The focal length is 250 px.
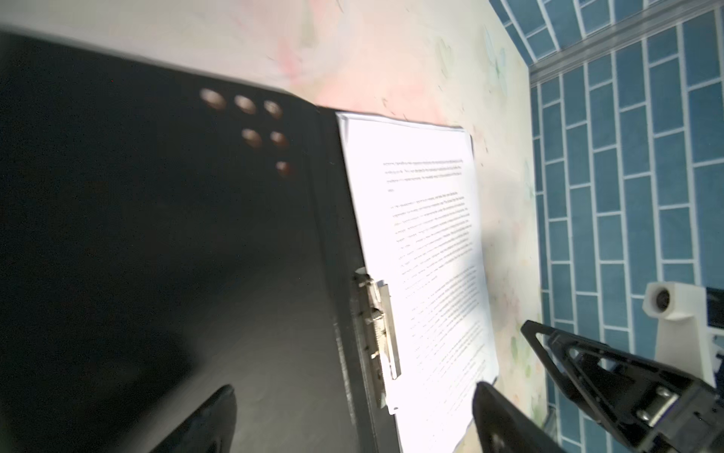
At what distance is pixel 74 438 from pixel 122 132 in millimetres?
102

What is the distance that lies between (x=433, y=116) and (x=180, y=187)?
0.245 metres

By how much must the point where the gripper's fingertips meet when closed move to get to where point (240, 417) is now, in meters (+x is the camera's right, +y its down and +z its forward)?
(-0.053, 0.026, 0.027)

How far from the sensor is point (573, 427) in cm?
58.1

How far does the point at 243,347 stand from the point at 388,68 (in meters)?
0.227

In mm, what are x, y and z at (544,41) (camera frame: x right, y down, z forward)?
(401, -399, 528)

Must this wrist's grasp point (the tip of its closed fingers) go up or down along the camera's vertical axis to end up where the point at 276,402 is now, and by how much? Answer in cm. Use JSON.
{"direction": "down", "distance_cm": 2.7}

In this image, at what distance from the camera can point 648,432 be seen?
0.177 m

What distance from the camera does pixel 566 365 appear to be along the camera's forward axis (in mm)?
224

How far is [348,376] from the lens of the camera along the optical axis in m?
0.170

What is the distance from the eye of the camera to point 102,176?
9.2cm

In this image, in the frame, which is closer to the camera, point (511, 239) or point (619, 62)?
point (511, 239)

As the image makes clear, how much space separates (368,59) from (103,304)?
0.217 metres

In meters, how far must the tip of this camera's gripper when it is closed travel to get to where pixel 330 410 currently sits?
0.079

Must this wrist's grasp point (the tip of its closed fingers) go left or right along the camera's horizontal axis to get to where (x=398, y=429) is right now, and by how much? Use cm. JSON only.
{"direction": "right", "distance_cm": 3.8}

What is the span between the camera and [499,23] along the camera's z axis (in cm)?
42.9

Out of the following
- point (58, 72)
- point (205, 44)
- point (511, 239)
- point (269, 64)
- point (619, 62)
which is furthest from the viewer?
point (619, 62)

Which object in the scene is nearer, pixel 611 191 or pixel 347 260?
pixel 347 260

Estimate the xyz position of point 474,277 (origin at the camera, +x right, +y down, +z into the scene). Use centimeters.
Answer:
(15.4, 3.8, 31.8)

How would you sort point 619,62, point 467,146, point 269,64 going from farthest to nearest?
point 619,62 > point 467,146 > point 269,64

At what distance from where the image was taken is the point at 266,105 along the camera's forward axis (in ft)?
0.447

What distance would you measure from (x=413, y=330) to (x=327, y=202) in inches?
5.19

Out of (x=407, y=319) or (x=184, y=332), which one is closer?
(x=184, y=332)

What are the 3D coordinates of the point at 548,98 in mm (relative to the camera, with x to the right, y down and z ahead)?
(459, -323, 593)

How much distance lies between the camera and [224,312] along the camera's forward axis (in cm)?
11.9

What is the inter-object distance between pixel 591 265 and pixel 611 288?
0.167 feet

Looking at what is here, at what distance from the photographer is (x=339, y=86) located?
176 millimetres
